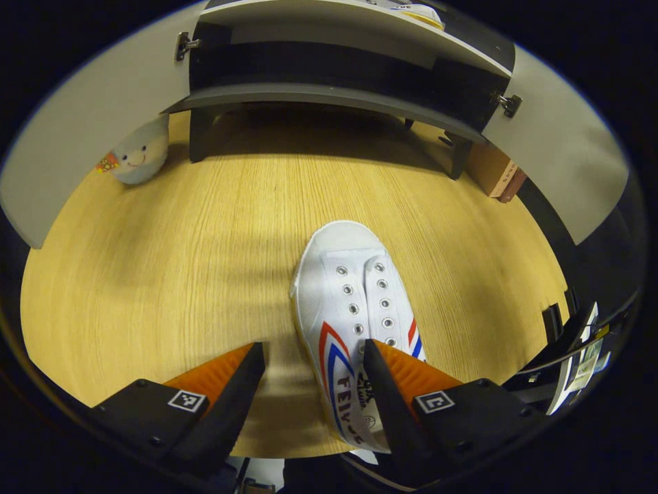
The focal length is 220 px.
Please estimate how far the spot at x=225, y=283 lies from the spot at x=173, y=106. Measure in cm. Close to 24.6 cm.
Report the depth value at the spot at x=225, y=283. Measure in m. About 0.173 m.
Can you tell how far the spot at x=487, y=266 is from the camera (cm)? I'd say 24.8 cm.
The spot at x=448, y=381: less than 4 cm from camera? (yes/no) no
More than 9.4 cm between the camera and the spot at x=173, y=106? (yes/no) yes
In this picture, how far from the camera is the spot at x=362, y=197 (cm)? About 27.0 cm from the camera.
